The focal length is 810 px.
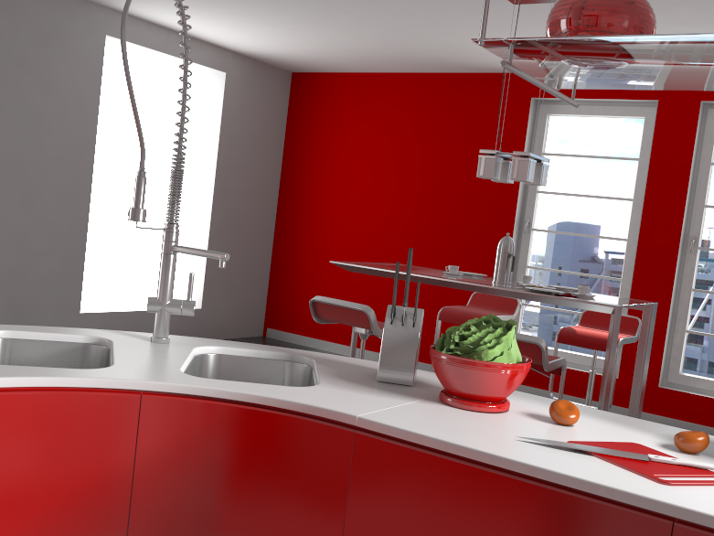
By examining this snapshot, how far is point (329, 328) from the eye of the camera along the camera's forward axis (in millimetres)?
7622

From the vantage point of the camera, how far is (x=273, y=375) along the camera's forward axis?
7.17ft

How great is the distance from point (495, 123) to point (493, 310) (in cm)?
187

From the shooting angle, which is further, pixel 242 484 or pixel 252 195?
pixel 252 195

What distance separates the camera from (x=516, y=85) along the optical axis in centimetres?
663

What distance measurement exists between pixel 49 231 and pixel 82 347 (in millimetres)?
4127

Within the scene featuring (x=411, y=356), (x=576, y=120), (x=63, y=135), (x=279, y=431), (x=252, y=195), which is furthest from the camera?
(x=252, y=195)

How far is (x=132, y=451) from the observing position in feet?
5.48

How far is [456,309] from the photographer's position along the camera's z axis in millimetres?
5498

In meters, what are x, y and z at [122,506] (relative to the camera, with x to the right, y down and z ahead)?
(-0.49, 0.49, 1.68)

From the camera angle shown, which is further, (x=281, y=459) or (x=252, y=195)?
(x=252, y=195)

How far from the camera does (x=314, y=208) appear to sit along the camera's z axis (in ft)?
25.4

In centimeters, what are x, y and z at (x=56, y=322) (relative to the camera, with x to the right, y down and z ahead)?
(-224, 41, 605)

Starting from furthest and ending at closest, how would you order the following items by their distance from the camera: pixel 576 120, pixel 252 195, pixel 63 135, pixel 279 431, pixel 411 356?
pixel 252 195 → pixel 576 120 → pixel 63 135 → pixel 411 356 → pixel 279 431

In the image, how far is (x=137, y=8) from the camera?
19.7 feet

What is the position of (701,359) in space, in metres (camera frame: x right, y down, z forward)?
(2.53, 0.67, 5.92)

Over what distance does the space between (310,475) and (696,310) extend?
16.5ft

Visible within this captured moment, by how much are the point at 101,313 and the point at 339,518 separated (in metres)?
5.18

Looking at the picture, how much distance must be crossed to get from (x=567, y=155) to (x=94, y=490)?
550 centimetres

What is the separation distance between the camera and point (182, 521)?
1.69 meters

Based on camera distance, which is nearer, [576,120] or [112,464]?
[112,464]

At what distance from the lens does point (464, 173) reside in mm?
6873

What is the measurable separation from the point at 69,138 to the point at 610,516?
5.44 meters
